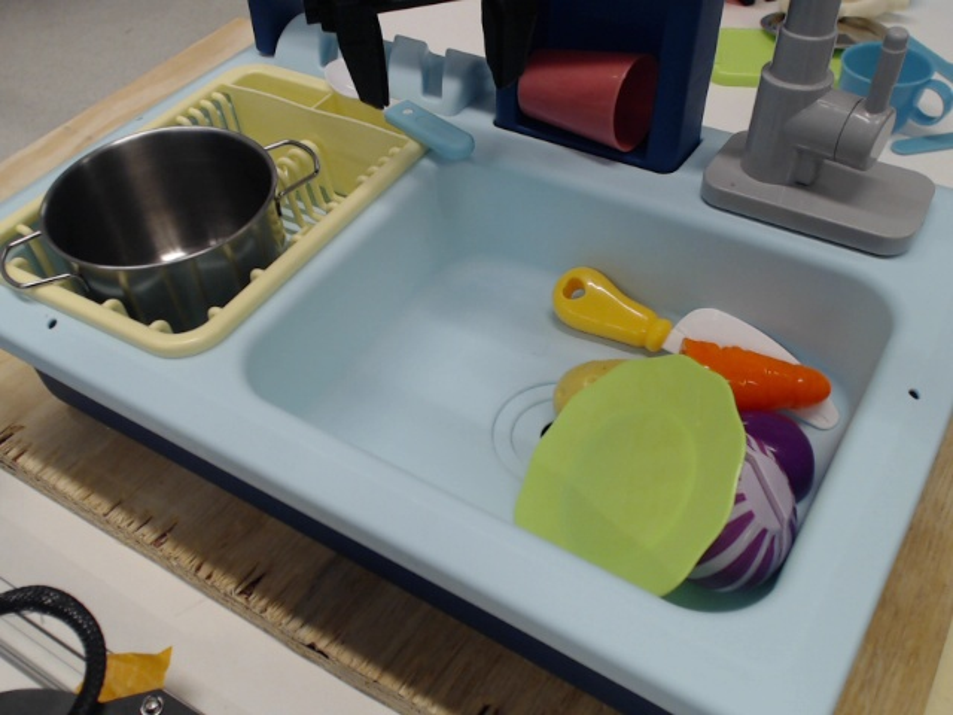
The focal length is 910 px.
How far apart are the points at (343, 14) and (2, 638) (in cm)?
25.0
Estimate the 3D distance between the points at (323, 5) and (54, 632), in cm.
24.8
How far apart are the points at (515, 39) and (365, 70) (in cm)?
6.5
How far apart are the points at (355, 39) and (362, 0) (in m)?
0.015
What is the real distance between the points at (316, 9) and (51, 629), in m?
0.246
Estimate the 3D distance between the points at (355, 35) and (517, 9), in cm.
6.7
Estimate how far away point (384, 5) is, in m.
0.365
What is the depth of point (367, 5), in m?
0.363
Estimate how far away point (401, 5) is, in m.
0.367
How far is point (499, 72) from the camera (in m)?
0.394
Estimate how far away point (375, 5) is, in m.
0.364
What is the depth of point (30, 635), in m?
0.275
